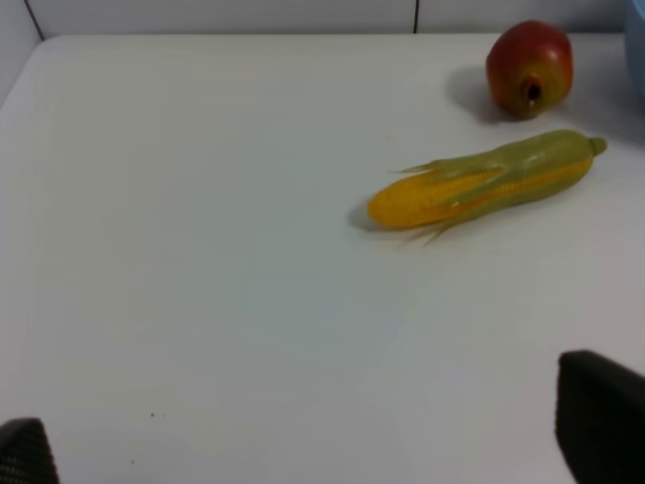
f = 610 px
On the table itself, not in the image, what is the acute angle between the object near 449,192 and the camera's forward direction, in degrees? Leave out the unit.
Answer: 74
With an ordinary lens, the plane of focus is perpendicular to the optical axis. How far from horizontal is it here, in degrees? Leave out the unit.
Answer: 41
